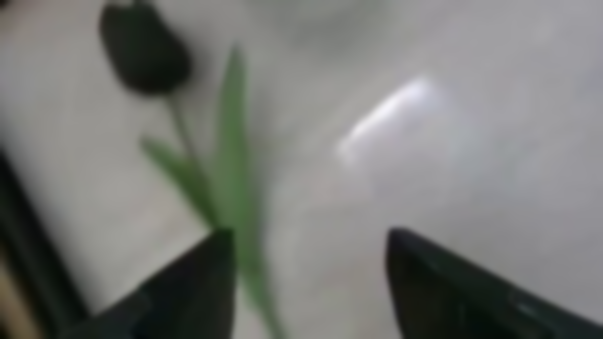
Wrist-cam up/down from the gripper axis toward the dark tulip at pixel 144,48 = up
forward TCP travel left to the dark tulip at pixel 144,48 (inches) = 4
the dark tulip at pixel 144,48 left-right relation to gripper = left
